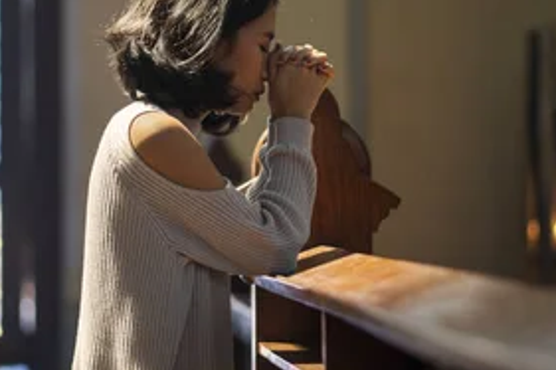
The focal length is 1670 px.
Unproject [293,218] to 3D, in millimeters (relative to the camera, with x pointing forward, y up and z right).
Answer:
(2595, -52, 24)

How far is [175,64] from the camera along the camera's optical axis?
102 inches

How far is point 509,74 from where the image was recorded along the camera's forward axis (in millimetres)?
8027

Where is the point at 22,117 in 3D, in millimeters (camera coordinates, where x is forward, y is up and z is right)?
(8210, 334, -1264)

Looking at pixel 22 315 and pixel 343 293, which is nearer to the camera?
pixel 343 293

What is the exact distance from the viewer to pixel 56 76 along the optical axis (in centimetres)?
800

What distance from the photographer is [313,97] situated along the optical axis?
2.72 metres

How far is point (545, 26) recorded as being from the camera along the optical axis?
801 centimetres

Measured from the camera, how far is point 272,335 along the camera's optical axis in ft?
9.65

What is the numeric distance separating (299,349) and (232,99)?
454 mm

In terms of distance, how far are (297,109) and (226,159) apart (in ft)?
12.3

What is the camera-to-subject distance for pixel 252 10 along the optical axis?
2642 mm

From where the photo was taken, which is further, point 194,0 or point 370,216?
point 370,216

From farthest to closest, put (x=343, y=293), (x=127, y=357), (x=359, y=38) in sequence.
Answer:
(x=359, y=38), (x=127, y=357), (x=343, y=293)

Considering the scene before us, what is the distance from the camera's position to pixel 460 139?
7954 mm

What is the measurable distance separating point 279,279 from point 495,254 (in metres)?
5.55

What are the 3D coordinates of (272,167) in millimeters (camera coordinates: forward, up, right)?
(2660, 28, -10)

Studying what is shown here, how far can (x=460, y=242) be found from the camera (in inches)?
313

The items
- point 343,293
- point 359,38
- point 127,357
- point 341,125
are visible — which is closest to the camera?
point 343,293

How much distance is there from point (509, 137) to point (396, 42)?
702mm

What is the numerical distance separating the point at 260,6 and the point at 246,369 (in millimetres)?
3057

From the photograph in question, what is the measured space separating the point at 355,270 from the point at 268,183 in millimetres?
379
